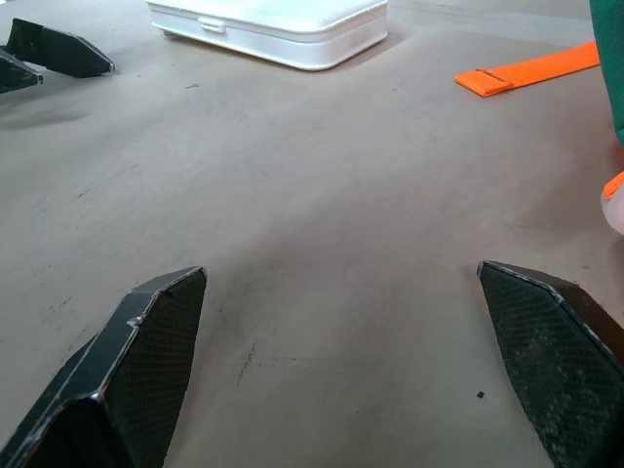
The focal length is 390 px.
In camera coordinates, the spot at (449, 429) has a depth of 8.1 centimetres.
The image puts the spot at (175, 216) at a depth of 14.1 centimetres.
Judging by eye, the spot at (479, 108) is 18.1 centimetres from the camera.
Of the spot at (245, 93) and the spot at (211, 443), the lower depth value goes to the spot at (211, 443).
